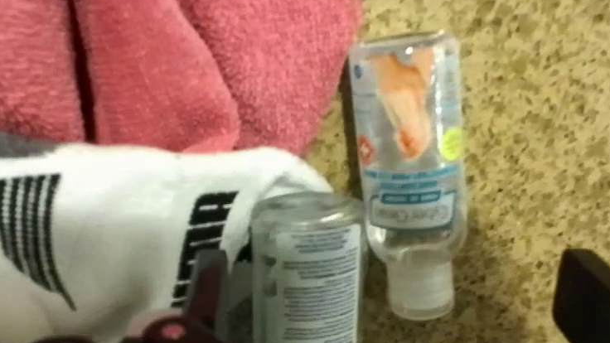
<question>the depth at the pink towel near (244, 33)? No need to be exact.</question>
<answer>18 cm</answer>
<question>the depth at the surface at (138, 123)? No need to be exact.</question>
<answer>18 cm</answer>
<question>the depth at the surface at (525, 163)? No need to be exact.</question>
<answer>23 cm</answer>
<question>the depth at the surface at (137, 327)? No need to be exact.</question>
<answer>16 cm</answer>
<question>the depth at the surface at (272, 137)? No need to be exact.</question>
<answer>20 cm</answer>
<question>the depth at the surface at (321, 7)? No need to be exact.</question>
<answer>19 cm</answer>
